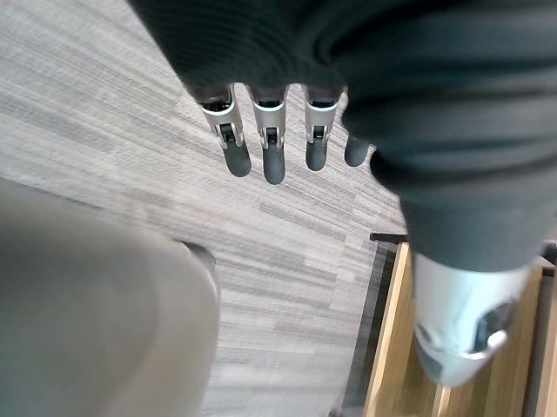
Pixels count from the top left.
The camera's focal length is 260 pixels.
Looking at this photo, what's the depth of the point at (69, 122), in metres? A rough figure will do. approx. 0.44 m
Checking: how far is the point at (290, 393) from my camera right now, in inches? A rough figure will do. approx. 27 in
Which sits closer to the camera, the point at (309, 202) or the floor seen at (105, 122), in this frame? the floor seen at (105, 122)
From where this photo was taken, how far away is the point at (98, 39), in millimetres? approx. 465 mm
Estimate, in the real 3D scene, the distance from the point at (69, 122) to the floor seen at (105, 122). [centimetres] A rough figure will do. approx. 5 cm
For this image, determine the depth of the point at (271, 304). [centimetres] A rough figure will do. approx. 66 cm
